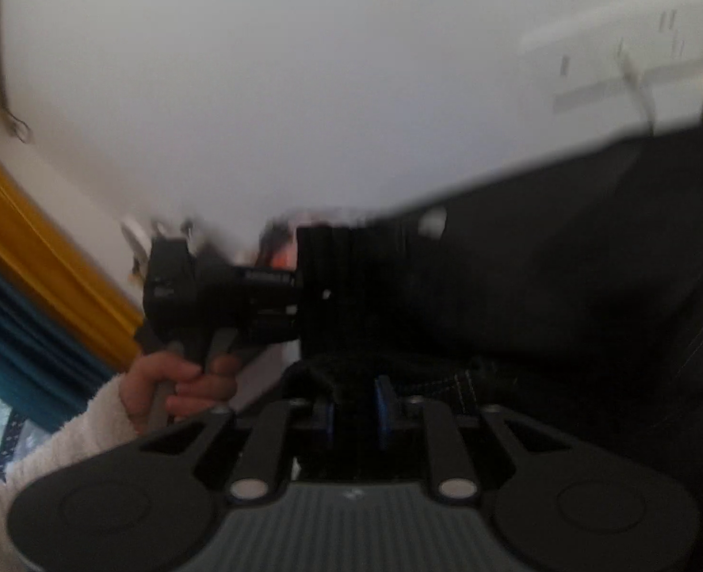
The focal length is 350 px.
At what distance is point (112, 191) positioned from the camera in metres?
1.036

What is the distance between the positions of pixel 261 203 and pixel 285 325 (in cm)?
58.4

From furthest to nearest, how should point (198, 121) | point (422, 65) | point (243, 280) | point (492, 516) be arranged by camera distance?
point (198, 121), point (422, 65), point (243, 280), point (492, 516)

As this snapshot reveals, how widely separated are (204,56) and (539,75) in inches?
21.72

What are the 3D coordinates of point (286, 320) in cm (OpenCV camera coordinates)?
(-5.9, 3.1, 31.4)

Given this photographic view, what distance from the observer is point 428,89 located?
43.7 centimetres

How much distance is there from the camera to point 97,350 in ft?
3.865

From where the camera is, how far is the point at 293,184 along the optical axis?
0.732 meters

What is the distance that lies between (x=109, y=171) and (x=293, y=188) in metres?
0.739

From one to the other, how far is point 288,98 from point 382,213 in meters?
0.293

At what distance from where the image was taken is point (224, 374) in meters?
0.274

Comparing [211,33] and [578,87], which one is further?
[211,33]

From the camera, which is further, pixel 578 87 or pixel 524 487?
pixel 578 87

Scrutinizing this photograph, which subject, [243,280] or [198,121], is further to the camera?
[198,121]

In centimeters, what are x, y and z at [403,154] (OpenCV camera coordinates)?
(8.7, -22.0, 55.6)

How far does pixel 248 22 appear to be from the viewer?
1.404ft

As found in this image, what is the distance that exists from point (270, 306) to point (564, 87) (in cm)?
43.3

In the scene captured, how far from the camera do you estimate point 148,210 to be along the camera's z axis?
3.425 feet

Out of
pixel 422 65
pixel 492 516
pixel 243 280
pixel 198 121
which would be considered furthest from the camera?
pixel 198 121

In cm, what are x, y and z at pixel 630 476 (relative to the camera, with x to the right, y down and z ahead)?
(5.6, 3.8, 4.6)

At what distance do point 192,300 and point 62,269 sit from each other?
1.366m

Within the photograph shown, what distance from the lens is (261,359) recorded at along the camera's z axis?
2.189 feet

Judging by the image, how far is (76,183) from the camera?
1.100 meters
